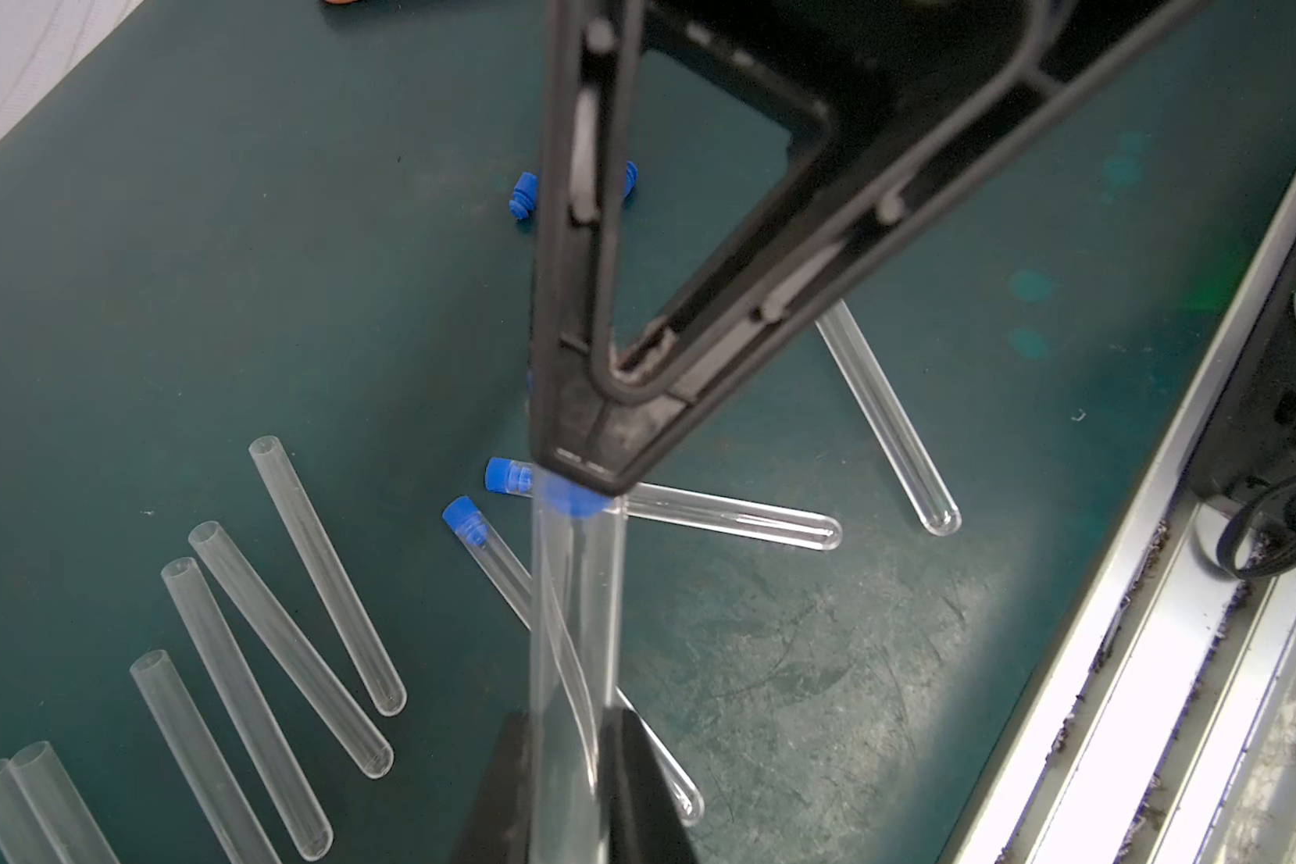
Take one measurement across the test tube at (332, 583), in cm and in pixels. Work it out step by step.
Actual span: about 15.5 cm
Opposite edges: (259, 438), (398, 713)
Span in pixels = sqrt((398 - 259)^2 + (713 - 438)^2) = 308 px
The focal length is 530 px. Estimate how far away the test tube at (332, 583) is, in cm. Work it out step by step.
Depth = focal length * actual span / span in pixels = 530 * 15.5 / 308 = 26.7 cm
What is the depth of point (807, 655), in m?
0.218
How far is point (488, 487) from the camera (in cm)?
25.5
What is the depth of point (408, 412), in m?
0.276
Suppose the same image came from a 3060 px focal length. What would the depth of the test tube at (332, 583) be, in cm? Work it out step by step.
Depth = focal length * actual span / span in pixels = 3060 * 15.5 / 308 = 154.0 cm
